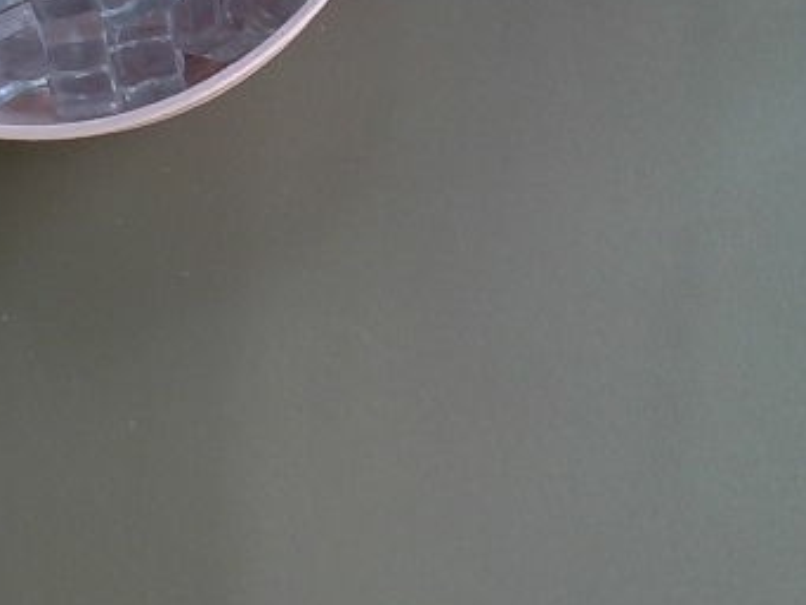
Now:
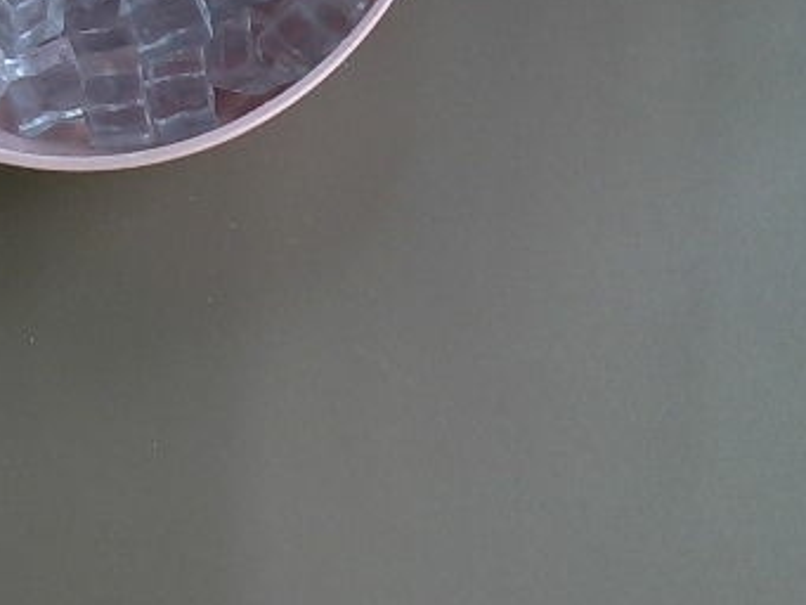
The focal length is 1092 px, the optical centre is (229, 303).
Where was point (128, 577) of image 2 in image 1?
[108, 558]
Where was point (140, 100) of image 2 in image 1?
[104, 66]
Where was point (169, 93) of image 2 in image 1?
[134, 59]
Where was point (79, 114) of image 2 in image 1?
[44, 83]
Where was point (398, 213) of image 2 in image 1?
[378, 181]
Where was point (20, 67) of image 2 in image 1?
out of view
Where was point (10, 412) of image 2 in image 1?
out of view
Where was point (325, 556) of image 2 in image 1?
[308, 534]
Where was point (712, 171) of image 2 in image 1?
[703, 130]
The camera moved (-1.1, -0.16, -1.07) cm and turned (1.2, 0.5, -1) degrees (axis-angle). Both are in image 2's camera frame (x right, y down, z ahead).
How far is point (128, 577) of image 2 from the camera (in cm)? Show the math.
In image 1: (108, 558)
Lens distortion: small
Corrected for the turn = (108, 558) rotated by (-1.2, -0.5, 1) degrees = (93, 580)
Parallax in x = 93 - 128 = -35 px
Pixels from centre = 93 - 229 = -136 px
Depth = (focal length * move right - pixels from centre * move ahead) / parallax = (1092 * (-1.1) - (-136) * (-1.07)) / (-35) = (-1201.2 - 145.52) / (-35) = -1346.72 / (-35) = 38.5 cm
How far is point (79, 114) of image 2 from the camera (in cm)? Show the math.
In image 1: (44, 83)
Lens distortion: small
Corrected for the turn = (44, 83) rotated by (-1.2, -0.5, 1) degrees = (39, 103)
Parallax in x = 39 - 79 = -40 px
Pixels from centre = 39 - 229 = -190 px
Depth = (focal length * move right - pixels from centre * move ahead) / parallax = (1092 * (-1.1) - (-190) * (-1.07)) / (-40) = (-1201.2 - 203.3) / (-40) = -1404.5 / (-40) = 35.1 cm
